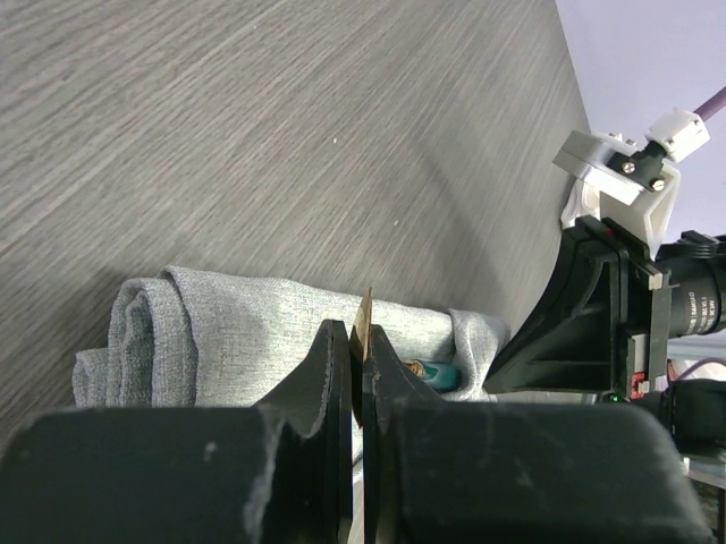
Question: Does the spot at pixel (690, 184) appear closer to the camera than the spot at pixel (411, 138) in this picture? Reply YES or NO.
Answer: NO

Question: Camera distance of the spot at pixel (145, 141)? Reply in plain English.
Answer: Somewhere near 164mm.

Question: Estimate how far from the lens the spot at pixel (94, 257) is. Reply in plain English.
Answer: Its depth is about 151mm.

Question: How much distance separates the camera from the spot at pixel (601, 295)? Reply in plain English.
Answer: I'd estimate 258mm.

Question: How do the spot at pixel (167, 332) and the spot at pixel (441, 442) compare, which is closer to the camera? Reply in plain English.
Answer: That would be the spot at pixel (441, 442).

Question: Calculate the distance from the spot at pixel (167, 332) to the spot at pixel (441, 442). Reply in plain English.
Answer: 130mm or so.

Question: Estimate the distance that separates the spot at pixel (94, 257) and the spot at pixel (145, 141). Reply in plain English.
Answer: Estimated: 47mm.

